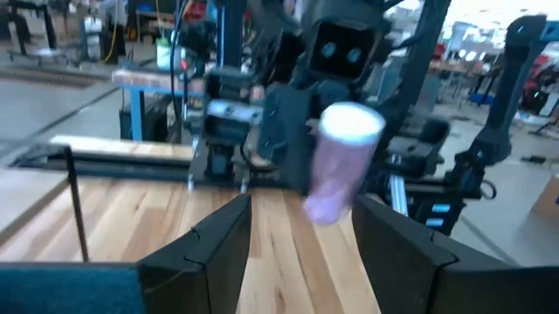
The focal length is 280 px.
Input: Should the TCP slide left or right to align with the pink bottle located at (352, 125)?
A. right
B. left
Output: A
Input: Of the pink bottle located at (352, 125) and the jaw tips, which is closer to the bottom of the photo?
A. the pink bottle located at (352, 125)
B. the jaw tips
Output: B
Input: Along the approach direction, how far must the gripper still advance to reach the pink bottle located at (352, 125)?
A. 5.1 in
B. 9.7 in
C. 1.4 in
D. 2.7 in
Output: C
